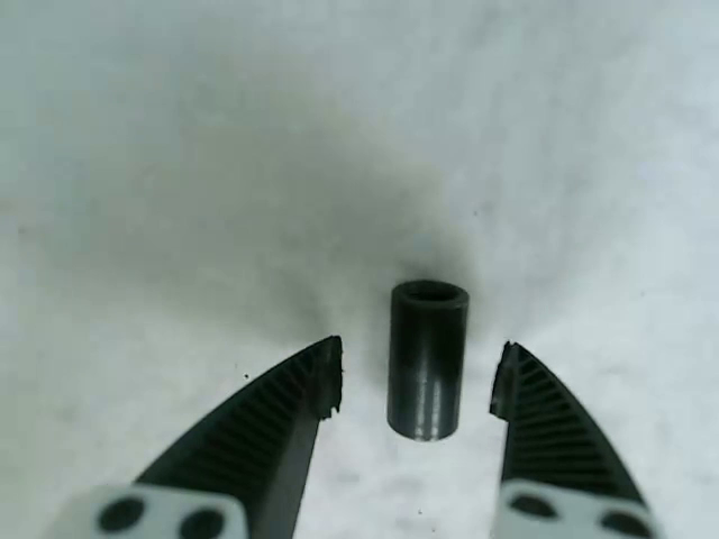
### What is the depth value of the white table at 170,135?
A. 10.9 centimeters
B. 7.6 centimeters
A. 10.9 centimeters

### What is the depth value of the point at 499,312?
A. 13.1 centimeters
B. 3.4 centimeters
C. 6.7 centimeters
A. 13.1 centimeters

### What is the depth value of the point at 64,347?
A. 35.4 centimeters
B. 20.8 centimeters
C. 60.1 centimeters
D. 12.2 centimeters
D. 12.2 centimeters

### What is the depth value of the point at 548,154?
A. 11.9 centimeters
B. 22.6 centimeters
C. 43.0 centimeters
A. 11.9 centimeters

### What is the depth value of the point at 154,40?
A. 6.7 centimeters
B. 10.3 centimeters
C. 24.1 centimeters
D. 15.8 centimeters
B. 10.3 centimeters

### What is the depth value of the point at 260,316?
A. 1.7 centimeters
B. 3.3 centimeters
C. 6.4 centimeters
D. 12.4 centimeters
D. 12.4 centimeters

